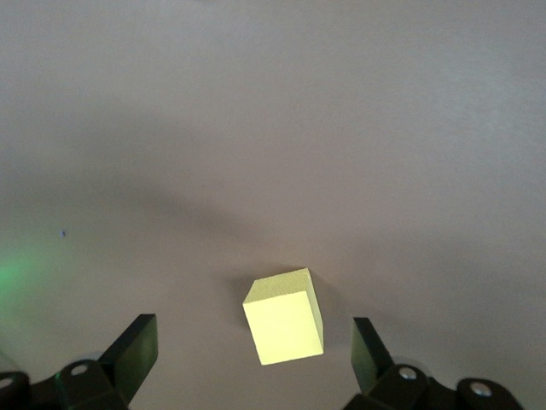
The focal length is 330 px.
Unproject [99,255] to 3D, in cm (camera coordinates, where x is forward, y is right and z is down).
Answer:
(37.5, -20.1, 5.4)

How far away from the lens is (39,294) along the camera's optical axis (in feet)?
1.310

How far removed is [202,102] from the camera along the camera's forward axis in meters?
0.315

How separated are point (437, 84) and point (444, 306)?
0.221m

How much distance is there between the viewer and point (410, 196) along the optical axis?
0.316 m

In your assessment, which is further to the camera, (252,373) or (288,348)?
(252,373)

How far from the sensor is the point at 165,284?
37.5 centimetres

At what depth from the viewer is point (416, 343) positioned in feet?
1.178

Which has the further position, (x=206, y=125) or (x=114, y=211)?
(x=114, y=211)

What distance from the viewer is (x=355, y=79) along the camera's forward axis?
0.294 m

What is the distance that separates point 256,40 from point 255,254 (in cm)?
20.8

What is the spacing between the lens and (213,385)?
1.331 feet

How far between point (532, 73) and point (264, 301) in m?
0.301

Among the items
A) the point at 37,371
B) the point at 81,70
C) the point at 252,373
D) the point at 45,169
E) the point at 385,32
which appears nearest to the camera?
the point at 385,32

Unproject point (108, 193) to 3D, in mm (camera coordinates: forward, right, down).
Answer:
(352, -179, -16)

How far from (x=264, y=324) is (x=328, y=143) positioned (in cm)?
17.8

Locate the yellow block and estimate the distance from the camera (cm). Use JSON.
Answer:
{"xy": [285, 318], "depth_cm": 29.8}

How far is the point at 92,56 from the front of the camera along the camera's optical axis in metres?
0.315
